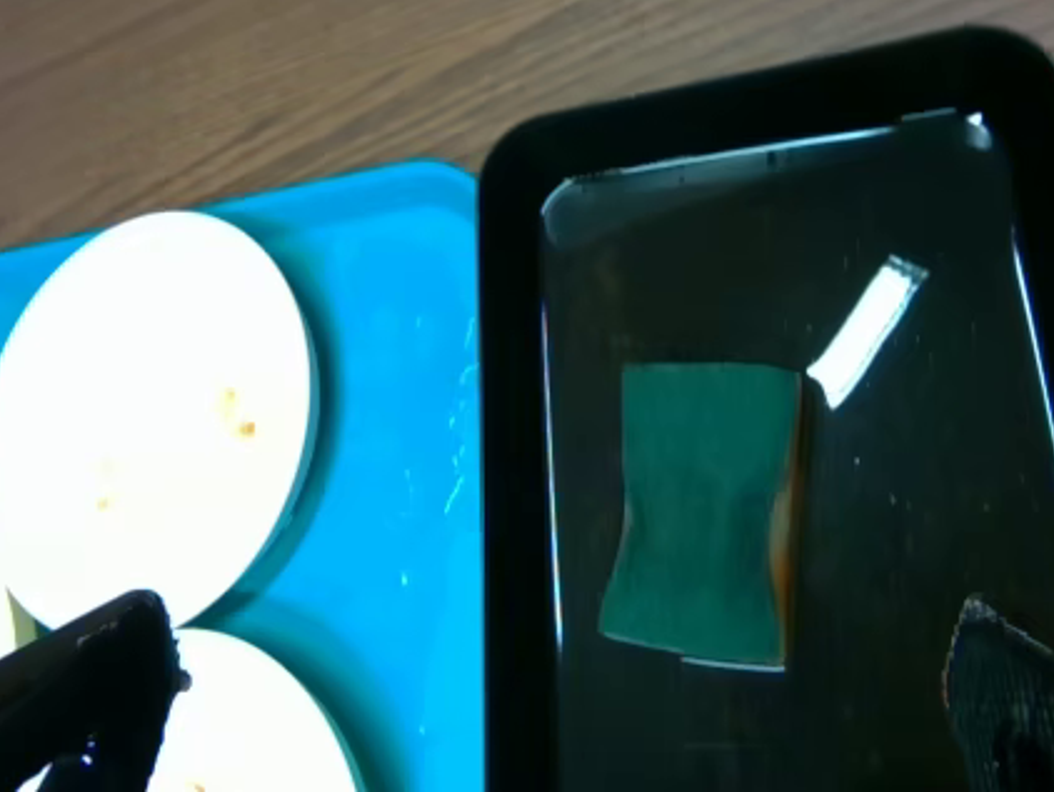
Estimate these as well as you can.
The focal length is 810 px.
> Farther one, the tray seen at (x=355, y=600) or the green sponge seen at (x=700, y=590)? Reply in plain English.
Of the tray seen at (x=355, y=600) and the green sponge seen at (x=700, y=590), the more remote from the camera is the tray.
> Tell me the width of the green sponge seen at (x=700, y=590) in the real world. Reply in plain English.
In reality, the green sponge seen at (x=700, y=590) is 51mm wide.
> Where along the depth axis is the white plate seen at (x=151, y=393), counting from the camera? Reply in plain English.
The distance between the lens and the white plate seen at (x=151, y=393) is 371mm.
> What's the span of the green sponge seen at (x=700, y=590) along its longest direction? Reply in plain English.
Measured along its longest side, the green sponge seen at (x=700, y=590) is about 90mm.
